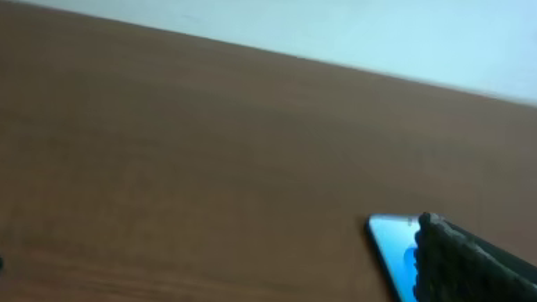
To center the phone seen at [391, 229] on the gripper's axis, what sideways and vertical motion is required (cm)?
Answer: right by 14.2 cm and down by 18.2 cm
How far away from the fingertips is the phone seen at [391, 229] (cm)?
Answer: roughly 30.2 cm
